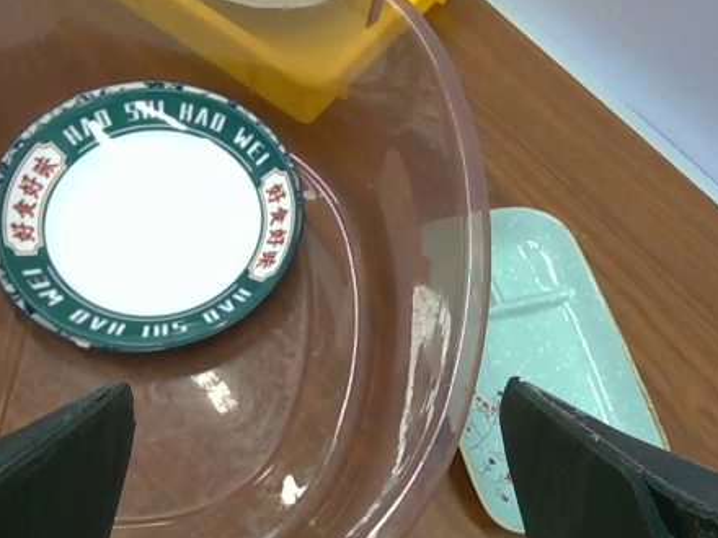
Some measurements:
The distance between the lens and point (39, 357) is 40 cm.
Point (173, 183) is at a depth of 46 cm.
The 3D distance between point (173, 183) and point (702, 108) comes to 43 cm.
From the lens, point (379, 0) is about 37 cm away.
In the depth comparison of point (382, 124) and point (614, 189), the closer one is point (382, 124).
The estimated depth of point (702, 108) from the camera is 55 cm.
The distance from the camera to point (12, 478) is 9 cm.
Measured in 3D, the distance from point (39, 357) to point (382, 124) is 27 cm.
